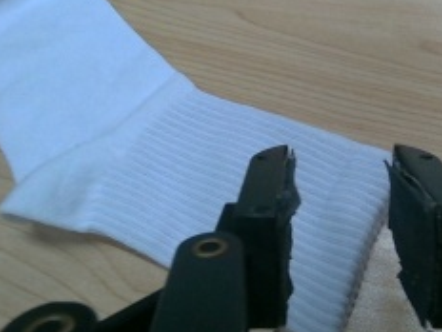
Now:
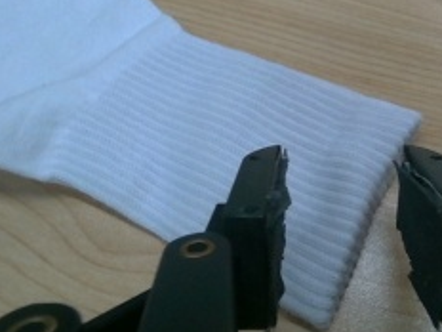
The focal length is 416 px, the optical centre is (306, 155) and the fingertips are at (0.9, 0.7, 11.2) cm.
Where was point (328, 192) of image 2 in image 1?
[330, 234]
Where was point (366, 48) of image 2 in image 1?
[359, 96]
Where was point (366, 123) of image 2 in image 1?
[361, 169]
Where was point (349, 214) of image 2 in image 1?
[348, 253]
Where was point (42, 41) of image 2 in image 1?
[71, 102]
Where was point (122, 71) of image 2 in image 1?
[144, 128]
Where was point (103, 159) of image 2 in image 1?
[133, 210]
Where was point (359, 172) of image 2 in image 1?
[356, 216]
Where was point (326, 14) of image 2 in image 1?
[322, 65]
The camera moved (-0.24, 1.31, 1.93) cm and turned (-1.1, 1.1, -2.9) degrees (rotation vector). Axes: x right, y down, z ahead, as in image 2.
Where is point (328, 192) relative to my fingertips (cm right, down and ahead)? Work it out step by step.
Match in image 1: (330, 234)
Lens distortion: small
Corrected for the turn = (330, 234) rotated by (1.1, -1.1, 2.9) degrees = (318, 227)
Disparity in y = 227 - 192 = 35 px
Pixels from centre = 227 - 155 = 72 px
Depth = (focal length × move down - pixels from centre × move ahead) / disparity = (416 × 1.31 - 72 × 1.93) / 35 = (544.96 - 138.96) / 35 = 406 / 35 = 11.6 cm
Right of the camera = (x - centre x) × depth / focal length = (328 - 306) × 11.6 / 416 = 0.6 cm
Down from the camera = (y - centre y) × depth / focal length = (192 - 155) × 11.6 / 416 = 1.0 cm
Offset = (right, down, depth) - fingertips = (0.6, 1.0, 11.6) - (0.9, 0.7, 11.2) = (-0.3, 0.3, 0.4) cm
If I closed now, would that point be between the fingertips? yes
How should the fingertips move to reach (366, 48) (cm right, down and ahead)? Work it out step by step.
Match in image 1: (359, 96)
Lens distortion: small
Corrected for the turn = (359, 96) rotated by (1.1, -1.1, 2.9) degrees = (354, 91)
Disparity in y = 91 - 48 = 43 px
Pixels from centre = 91 - 155 = -64 px
Depth = (focal length × move down - pixels from centre × move ahead) / disparity = (416 × 1.31 - (-64) × 1.93) / 43 = (544.96 - (-123.52)) / 43 = 668.48 / 43 = 15.5 cm
Right of the camera = (x - centre x) × depth / focal length = (366 - 306) × 15.5 / 416 = 2.2 cm
Down from the camera = (y - centre y) × depth / focal length = (48 - 155) × 15.5 / 416 = -4.0 cm
Offset = (right, down, depth) - fingertips = (2.2, -4.0, 15.5) - (0.9, 0.7, 11.2) = (1.3, -4.7, 4.3) cm
If I closed now, would that point be between the fingertips? no
